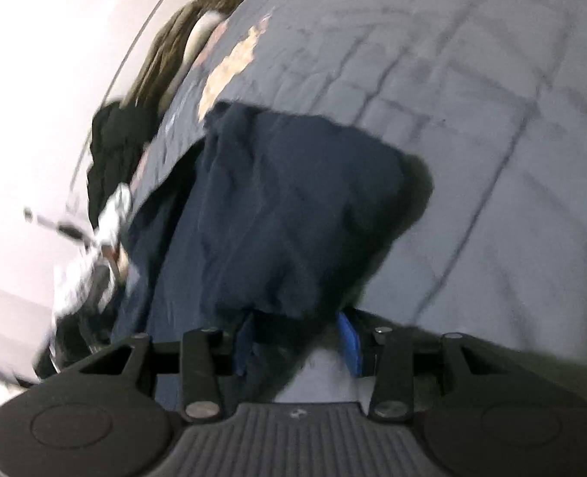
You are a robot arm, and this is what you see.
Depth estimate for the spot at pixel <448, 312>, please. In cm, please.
10.6 centimetres
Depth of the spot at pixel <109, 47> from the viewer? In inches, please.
44.3 inches
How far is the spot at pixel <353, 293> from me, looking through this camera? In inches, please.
5.4 inches
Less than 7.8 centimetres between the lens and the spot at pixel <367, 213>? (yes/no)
No
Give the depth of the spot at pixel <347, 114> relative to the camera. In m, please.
0.194 metres
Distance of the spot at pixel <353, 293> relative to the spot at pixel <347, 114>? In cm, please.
11.8 centimetres
